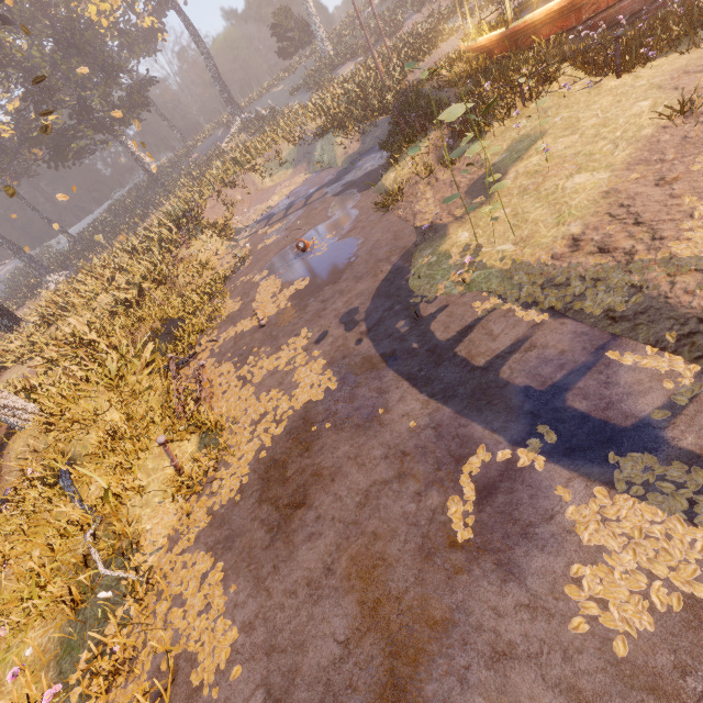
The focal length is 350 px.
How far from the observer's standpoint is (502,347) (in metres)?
5.25

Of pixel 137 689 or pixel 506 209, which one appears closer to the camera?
pixel 137 689

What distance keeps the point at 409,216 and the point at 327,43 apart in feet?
145

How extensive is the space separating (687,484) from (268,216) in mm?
19328

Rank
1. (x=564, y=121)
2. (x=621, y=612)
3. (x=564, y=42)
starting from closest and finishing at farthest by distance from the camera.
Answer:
(x=621, y=612) < (x=564, y=121) < (x=564, y=42)

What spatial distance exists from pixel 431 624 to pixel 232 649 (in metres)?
2.50

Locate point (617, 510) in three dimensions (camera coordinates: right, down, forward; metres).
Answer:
(2.50, 1.49, 3.29)

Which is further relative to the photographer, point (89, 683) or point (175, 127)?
point (175, 127)

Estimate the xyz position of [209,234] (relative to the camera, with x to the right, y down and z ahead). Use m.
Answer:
(-7.63, -6.28, 18.86)

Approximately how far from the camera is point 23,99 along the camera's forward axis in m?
31.3

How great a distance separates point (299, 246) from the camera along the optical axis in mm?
11750

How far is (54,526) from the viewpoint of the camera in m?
6.12

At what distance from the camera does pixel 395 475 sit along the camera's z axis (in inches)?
185

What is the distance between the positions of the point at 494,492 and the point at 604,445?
1.24 m

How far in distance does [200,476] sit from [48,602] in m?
2.64

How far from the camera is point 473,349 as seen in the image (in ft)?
18.0

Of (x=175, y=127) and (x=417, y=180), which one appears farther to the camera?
(x=175, y=127)

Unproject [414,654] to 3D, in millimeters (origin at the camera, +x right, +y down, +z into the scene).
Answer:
(597, 2860, 3322)

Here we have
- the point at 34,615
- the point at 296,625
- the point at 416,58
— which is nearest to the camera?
the point at 296,625

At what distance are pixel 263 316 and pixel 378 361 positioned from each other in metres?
5.10

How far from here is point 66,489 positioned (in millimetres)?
6812

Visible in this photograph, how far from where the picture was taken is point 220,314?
12273mm

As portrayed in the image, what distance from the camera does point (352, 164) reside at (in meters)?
17.4
